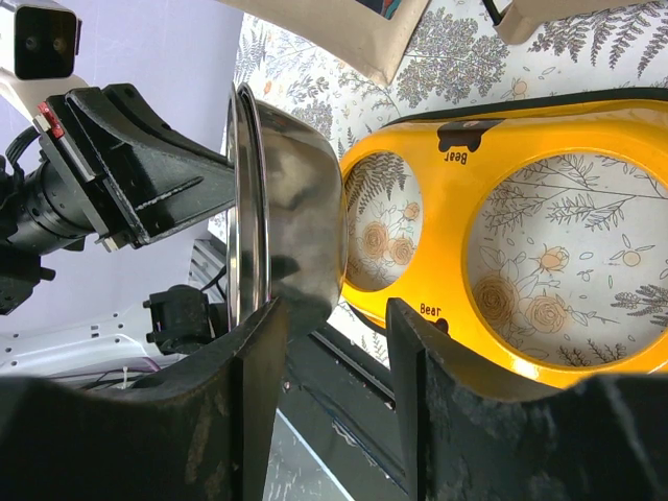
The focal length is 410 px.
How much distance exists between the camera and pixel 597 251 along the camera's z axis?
264mm

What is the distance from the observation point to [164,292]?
529 mm

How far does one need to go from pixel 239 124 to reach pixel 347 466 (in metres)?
0.401

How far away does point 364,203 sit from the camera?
1.450 ft

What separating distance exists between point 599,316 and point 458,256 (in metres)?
0.097

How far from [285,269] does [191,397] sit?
3.73 inches

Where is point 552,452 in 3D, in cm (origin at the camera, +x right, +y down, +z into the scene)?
(2.2, 2.0, 4.2)

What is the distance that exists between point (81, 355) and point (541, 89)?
0.558 metres

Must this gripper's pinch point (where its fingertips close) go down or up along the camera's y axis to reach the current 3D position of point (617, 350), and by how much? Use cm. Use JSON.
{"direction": "down", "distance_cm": 4.0}

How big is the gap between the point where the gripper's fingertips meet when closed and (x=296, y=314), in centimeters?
2.7

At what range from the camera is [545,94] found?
295 millimetres

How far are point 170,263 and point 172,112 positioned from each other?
298mm

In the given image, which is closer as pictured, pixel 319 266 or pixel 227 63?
pixel 319 266

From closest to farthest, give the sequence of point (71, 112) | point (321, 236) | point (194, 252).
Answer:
1. point (321, 236)
2. point (71, 112)
3. point (194, 252)

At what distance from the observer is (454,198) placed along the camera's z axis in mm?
299

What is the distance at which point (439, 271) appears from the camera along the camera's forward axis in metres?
0.307

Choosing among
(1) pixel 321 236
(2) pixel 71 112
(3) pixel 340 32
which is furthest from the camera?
(3) pixel 340 32

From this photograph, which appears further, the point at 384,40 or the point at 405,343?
the point at 384,40

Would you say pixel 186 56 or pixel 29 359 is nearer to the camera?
pixel 29 359

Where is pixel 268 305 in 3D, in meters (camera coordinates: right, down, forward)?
(-0.022, 0.016, 0.130)

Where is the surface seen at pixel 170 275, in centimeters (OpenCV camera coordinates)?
(-34.8, 4.2, 84.7)

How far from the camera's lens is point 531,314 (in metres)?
0.296

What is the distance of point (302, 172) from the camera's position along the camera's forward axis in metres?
0.160

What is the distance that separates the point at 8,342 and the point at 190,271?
402 mm

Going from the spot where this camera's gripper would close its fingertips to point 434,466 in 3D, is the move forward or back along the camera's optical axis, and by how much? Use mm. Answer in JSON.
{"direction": "back", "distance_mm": 70}

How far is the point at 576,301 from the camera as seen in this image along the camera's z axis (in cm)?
27.3

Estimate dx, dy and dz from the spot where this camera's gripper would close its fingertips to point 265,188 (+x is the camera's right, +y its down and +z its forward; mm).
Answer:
(-25, -44, 0)
